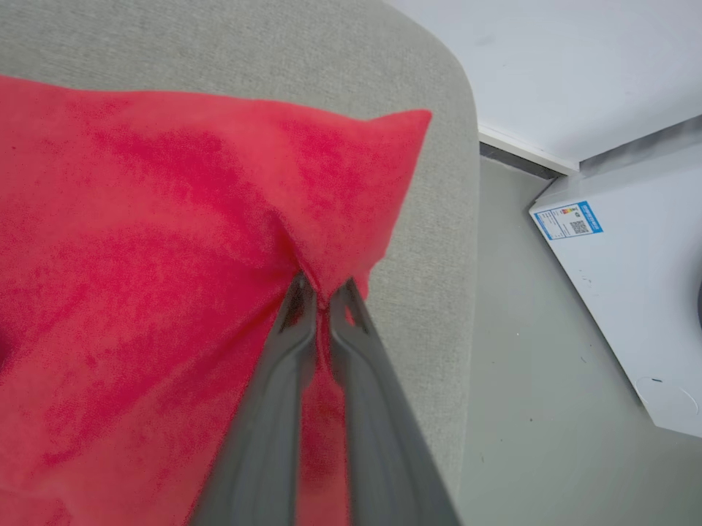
From the viewpoint of this photo, the white washing machine at x=642, y=307 is 73 cm away.
The small blue-bordered label at x=568, y=220 appears at a camera distance of 75 cm.
In this image, the depth of the point at x=630, y=23 is roughly 43 cm.
The point at x=148, y=437 has a depth from the camera of 12 cm.
The small blue-bordered label at x=568, y=220 and the white washing machine at x=642, y=307 sit about 22 cm from each other.
The vector from the point at x=555, y=369 to the point at x=148, y=437 has a length of 81 cm.
